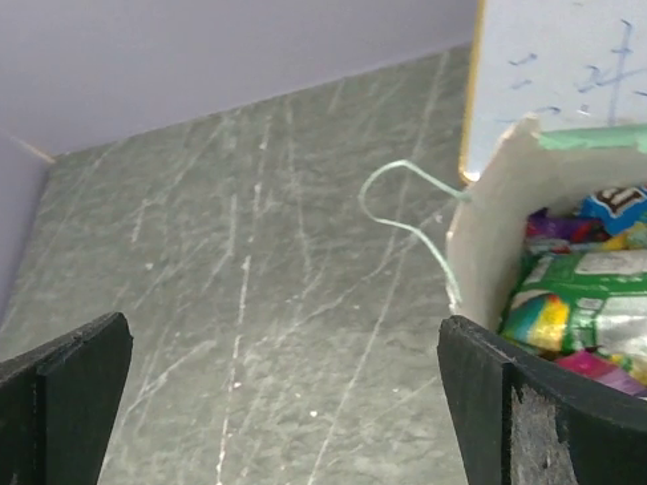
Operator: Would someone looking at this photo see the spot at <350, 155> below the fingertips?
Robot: No.
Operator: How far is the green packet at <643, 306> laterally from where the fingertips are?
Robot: The lateral move that lines the hand up with the green packet at <643, 306> is 214 millimeters to the right.
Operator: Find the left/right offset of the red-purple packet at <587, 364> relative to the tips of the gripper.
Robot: In the left-right direction, the red-purple packet at <587, 364> is displaced from the claw by 174 millimeters to the right.
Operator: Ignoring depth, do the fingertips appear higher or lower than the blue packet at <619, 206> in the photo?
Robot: In the photo, the fingertips appear lower than the blue packet at <619, 206>.
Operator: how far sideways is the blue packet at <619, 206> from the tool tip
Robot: The side-to-side move that centers the gripper on the blue packet at <619, 206> is 250 millimeters to the right.
